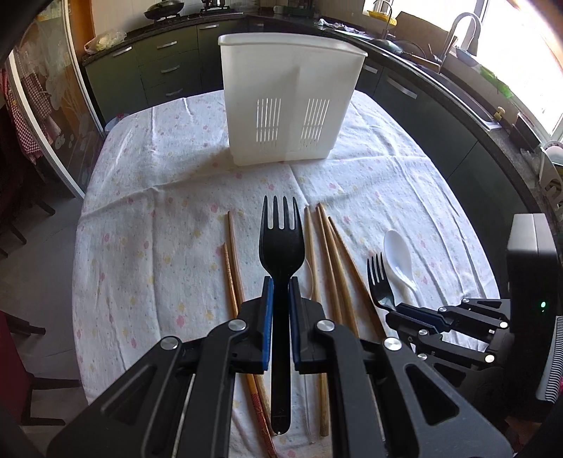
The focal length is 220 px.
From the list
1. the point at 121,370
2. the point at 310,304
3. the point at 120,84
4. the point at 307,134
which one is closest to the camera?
the point at 310,304

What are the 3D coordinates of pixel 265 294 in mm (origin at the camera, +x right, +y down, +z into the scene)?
(-7, 31, 103)

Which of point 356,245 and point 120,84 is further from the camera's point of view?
point 120,84

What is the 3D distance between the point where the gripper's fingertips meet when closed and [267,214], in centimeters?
4.8

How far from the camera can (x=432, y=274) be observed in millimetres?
216

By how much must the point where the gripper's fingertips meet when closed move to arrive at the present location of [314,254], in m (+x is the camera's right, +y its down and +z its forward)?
(0.035, -0.011, 0.083)

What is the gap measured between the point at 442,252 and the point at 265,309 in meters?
0.27

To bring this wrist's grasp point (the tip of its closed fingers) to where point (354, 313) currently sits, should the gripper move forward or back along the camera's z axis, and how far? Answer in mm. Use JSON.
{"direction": "forward", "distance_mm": 59}

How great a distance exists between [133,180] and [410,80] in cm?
77.3

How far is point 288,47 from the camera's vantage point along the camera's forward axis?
0.448 feet

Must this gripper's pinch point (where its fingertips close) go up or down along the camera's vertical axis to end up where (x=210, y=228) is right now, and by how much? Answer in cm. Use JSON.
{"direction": "up", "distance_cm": 3.7}

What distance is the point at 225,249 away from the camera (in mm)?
208

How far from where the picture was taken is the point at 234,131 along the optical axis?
0.22 m

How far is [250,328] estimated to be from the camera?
8.1cm

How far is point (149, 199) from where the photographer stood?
0.23m

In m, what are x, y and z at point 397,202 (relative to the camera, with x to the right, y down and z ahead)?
(0.161, -0.038, 0.263)

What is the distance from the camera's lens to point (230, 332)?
76 millimetres

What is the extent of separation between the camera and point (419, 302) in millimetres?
198

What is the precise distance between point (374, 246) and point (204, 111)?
34.8cm

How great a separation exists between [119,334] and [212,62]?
1862 millimetres

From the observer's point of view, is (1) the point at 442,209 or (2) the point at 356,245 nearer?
(2) the point at 356,245

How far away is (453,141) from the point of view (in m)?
0.44

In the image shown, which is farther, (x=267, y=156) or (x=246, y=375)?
(x=267, y=156)

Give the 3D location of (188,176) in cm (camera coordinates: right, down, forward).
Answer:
(-11.5, -6.8, 24.9)

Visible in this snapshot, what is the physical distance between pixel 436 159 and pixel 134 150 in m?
0.78

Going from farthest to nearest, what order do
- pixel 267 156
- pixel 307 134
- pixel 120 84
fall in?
pixel 120 84
pixel 267 156
pixel 307 134

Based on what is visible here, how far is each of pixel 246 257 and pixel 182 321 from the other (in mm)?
88
